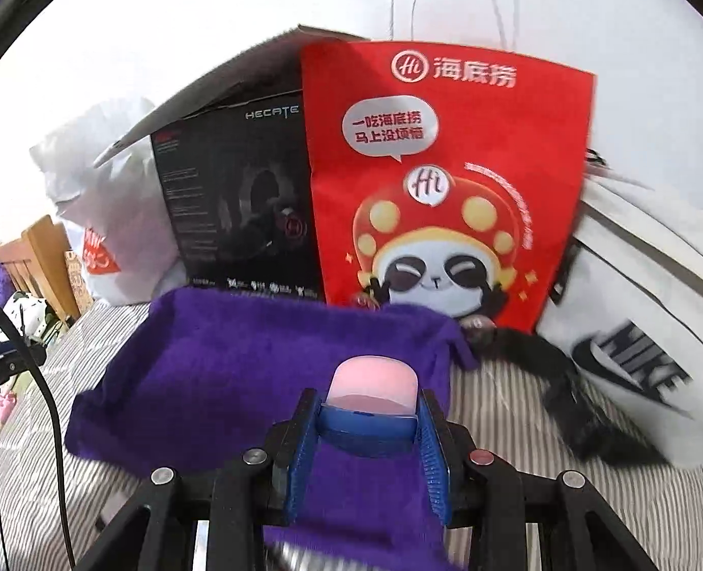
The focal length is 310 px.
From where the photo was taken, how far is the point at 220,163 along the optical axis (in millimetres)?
289

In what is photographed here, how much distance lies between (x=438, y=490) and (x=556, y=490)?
33 mm

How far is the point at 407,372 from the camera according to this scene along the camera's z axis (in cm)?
11.5

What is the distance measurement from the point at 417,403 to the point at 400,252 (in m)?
0.18

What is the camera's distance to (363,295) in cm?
31.1

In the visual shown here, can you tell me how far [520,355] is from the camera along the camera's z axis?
26.4 cm

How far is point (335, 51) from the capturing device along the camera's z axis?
18.9cm

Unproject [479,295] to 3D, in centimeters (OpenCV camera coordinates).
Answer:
(12.0, 0.7, 27.7)

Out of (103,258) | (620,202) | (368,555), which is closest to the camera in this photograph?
(368,555)

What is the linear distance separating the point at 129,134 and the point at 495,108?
0.30m

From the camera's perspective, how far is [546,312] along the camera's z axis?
0.27m

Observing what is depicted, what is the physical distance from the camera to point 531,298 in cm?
26.6

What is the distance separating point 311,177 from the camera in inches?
10.30

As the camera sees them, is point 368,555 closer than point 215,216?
Yes

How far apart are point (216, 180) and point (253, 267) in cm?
11.3

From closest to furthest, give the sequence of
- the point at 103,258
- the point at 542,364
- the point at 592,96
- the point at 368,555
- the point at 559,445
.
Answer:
the point at 368,555, the point at 592,96, the point at 559,445, the point at 542,364, the point at 103,258

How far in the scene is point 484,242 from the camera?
0.24m

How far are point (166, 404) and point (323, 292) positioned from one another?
211 millimetres

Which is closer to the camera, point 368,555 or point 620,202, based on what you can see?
point 368,555

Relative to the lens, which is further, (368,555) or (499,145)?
(499,145)

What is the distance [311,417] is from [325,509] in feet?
0.46

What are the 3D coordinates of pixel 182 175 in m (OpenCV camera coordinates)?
(-0.194, -0.130, 0.307)

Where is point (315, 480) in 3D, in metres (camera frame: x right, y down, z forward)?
(-0.028, 0.142, 0.196)
